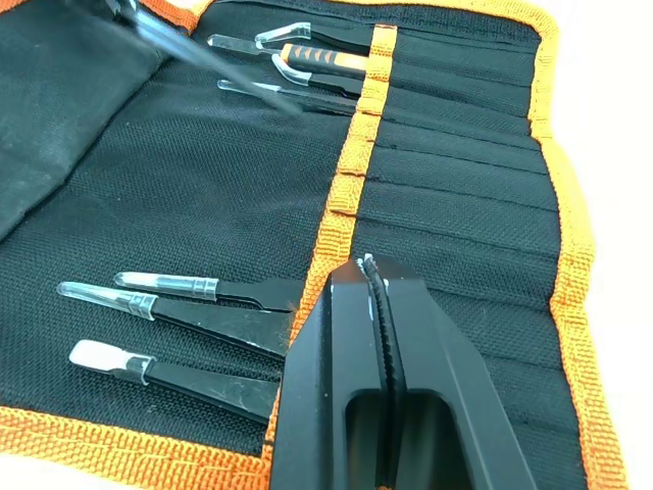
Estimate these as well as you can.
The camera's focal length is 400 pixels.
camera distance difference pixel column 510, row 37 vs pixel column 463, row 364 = 0.13 m
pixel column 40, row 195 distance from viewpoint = 0.13 m
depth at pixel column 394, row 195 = 0.13 m
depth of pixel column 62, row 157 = 0.13 m
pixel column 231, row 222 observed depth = 0.13 m
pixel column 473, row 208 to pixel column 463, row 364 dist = 0.08 m
